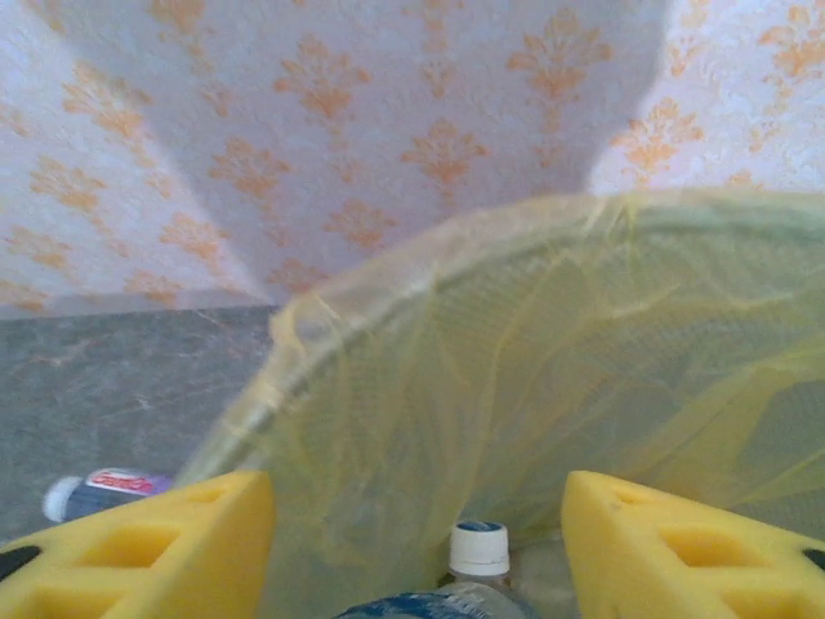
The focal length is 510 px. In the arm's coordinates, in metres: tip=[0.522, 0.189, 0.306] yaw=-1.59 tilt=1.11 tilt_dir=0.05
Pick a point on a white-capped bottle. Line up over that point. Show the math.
White-capped bottle: pixel (478, 553)
Going straight down, the gripper lands at: (467, 606)
Offset right in the picture ≈ 0.007 m
Offset up in the picture ≈ 0.024 m
Picture right, in the arm's axes = (cos(yaw), sin(yaw)) = (cos(-1.59), sin(-1.59)) = (-0.019, -1.000)
Picture up, in the arm's axes = (-sin(yaw), cos(yaw)) = (1.000, -0.019)
Move = offset right × picture right + offset up × picture up = 0.007 × (-0.019, -1.000) + 0.024 × (1.000, -0.019) = (0.024, -0.007) m
New position = tip + move = (0.522, 0.189) + (0.024, -0.007) = (0.546, 0.182) m
Length of the move = √(0.024² + (-0.007)²) = 0.025 m
Lined up before moving (within 0.02 m)? 0.025 ≥ 0.02, so no
